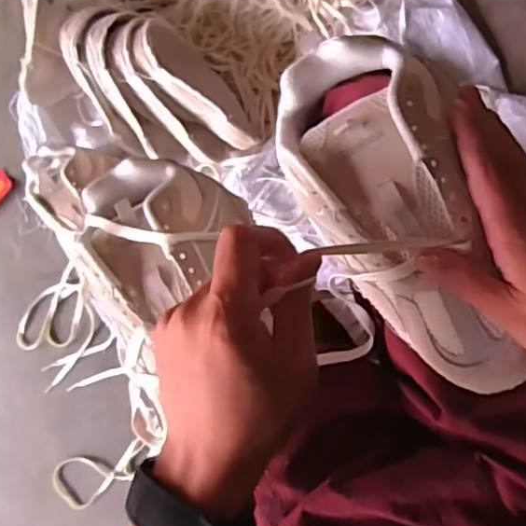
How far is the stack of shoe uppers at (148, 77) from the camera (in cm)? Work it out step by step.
Edge pixels: (90, 8), (211, 165)
Physical size ~ 29.6 cm
Size in pixels = sqrt((211 - 90)**2 + (165 - 8)**2) = 198 px
Focal length ~ 580 px
Distance = focal length * physical size / size in pixels = 580 * 29.6 / 198 = 86.7 cm
